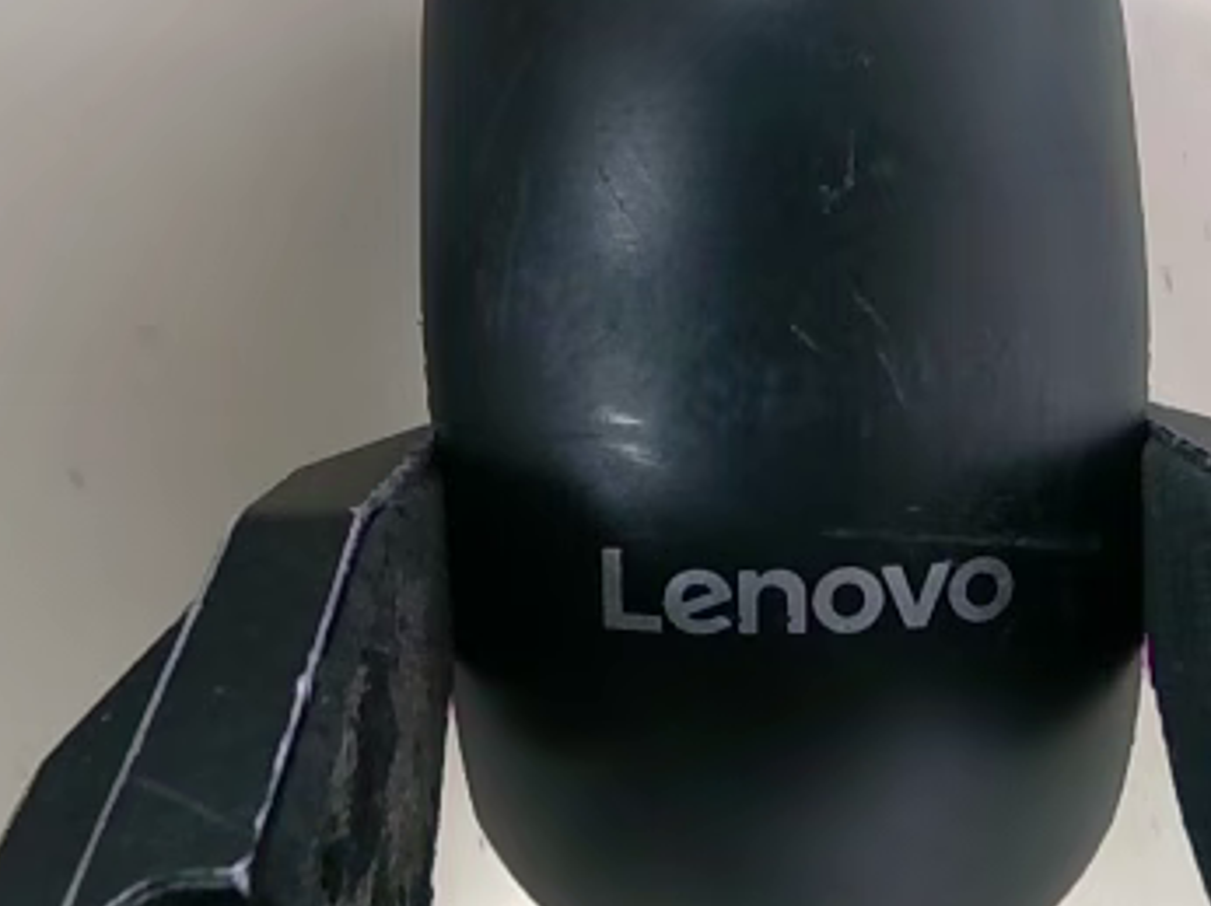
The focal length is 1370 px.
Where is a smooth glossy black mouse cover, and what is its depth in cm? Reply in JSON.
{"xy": [785, 302], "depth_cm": 8.7}
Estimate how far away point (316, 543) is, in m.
0.07
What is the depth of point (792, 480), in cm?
8.5
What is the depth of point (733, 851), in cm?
8.7
